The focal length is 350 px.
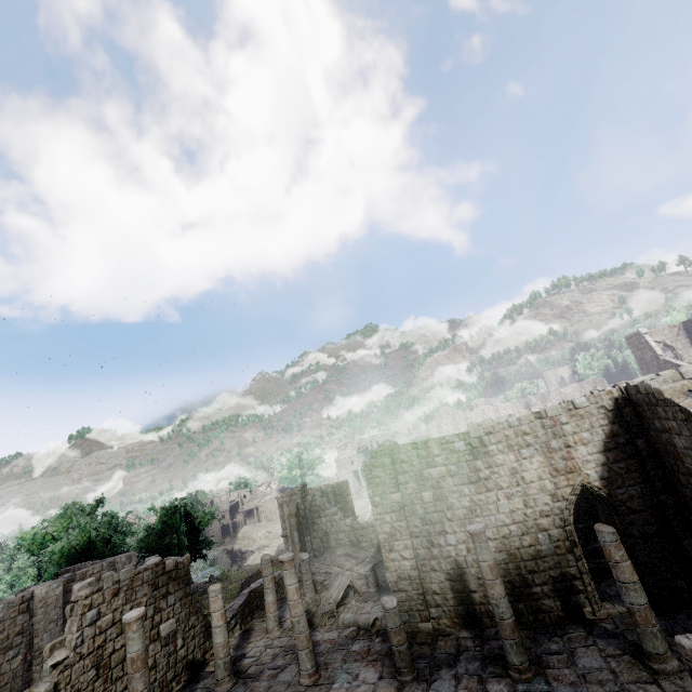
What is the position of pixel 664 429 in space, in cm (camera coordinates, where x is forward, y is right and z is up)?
(1066, 981, -258)

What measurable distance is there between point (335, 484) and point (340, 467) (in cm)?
4189

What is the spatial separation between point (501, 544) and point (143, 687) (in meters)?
12.4

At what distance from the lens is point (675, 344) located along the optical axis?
31406 millimetres

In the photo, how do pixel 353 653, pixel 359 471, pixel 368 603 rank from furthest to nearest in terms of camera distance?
pixel 359 471 > pixel 368 603 > pixel 353 653

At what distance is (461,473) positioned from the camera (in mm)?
14062

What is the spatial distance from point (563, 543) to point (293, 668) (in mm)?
11027

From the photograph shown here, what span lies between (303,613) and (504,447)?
969 centimetres

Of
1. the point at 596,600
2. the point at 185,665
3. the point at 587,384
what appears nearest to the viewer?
the point at 596,600

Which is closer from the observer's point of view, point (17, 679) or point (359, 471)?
point (17, 679)

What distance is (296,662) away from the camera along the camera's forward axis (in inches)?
526

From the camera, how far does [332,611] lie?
52.9 feet

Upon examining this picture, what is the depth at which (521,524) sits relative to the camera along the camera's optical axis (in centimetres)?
1302

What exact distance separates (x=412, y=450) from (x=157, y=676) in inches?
509

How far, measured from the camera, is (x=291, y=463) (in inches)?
2960

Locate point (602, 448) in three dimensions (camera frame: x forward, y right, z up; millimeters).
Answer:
(12617, 9364, -3726)

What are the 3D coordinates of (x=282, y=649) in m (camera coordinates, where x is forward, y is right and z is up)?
(14.63, -2.68, -12.83)

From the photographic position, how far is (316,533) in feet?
82.5

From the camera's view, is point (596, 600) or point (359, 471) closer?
point (596, 600)

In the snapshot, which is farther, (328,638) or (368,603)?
(368,603)

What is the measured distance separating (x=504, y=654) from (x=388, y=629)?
372cm

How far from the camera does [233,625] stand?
56.1ft

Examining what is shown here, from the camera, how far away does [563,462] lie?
13.0 m
